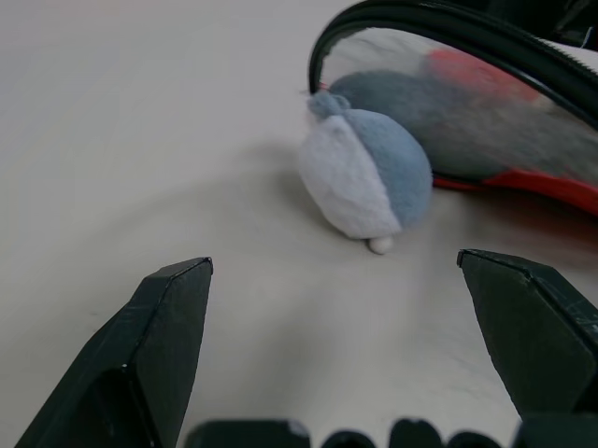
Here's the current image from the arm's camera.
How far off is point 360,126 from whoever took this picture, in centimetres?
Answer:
Estimated at 16.1 centimetres.
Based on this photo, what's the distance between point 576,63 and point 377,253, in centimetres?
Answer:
That's roughly 10.7 centimetres.
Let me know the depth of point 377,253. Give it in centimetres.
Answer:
Approximately 18.4 centimetres.
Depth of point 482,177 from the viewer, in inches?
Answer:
I'd estimate 8.0 inches.
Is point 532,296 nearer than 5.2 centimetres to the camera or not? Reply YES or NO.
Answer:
NO
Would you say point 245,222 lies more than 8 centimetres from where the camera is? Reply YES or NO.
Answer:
YES
